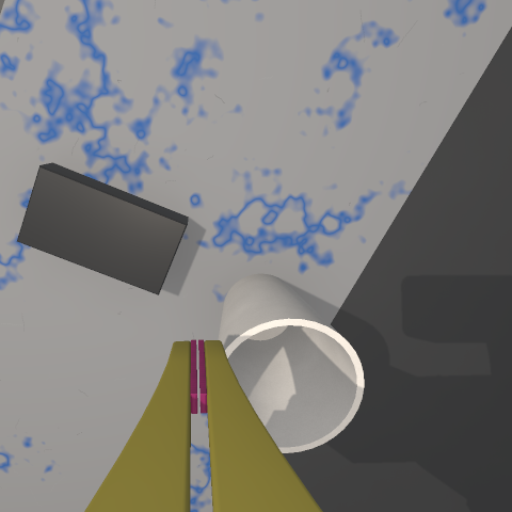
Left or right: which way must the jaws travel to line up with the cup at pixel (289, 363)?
Right.

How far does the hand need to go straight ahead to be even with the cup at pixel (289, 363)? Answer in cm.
8.4 cm.

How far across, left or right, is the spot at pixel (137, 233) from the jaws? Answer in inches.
Left: 1.3 in.

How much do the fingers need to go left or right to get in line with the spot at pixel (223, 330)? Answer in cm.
Right: 1.3 cm.

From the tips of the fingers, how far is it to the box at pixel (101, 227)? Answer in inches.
4.3 in.

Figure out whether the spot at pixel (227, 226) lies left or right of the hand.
Right.

